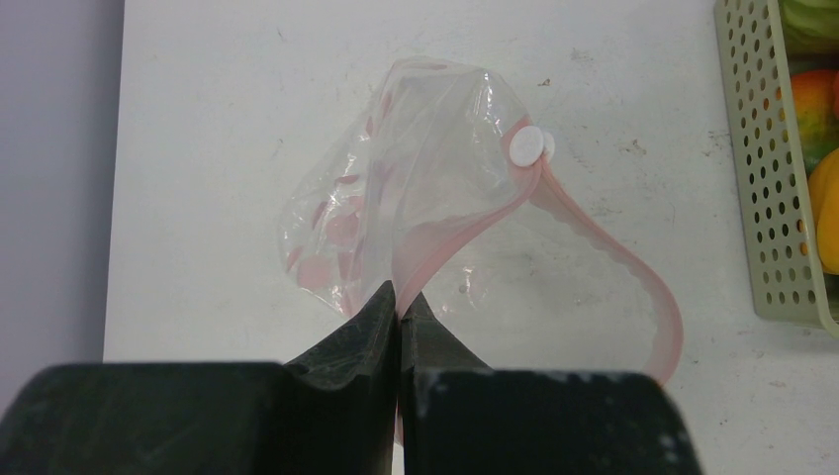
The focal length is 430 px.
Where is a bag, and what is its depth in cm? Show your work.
Pixel: (560, 302)
Opposite edges: (323, 159), (657, 276)
Apparent size = sqrt((657 - 323)^2 + (276 - 159)^2) = 354 px
Physical size: about 30.9 cm
Distance from the camera = focal length * physical size / apparent size = 430 * 30.9 / 354 = 37.5 cm
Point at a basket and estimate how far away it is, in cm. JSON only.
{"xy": [793, 301], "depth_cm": 27.2}
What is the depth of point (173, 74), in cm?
45.6
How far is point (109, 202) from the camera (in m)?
0.458
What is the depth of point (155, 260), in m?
0.429
